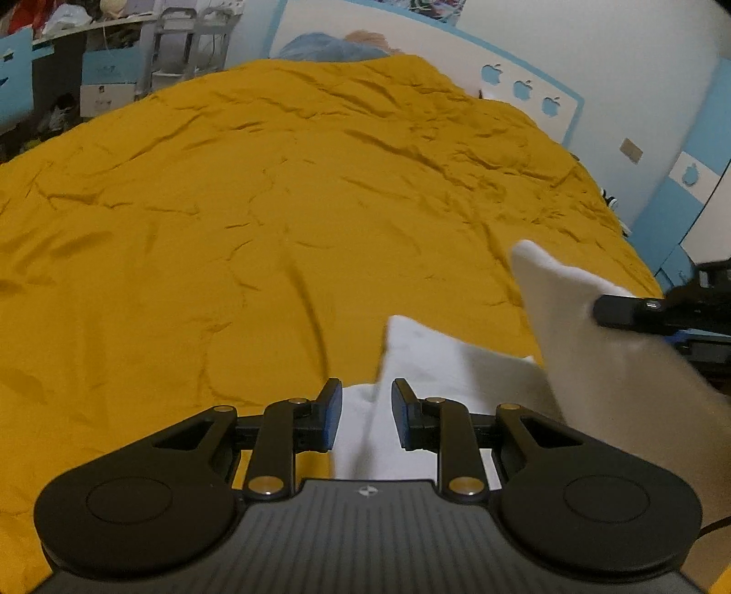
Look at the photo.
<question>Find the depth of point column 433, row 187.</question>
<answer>615mm</answer>
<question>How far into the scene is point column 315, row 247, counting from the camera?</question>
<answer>365mm</answer>
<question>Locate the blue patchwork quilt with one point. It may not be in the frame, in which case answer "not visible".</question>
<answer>not visible</answer>
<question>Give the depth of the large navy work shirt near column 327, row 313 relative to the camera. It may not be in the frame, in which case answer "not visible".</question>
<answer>not visible</answer>
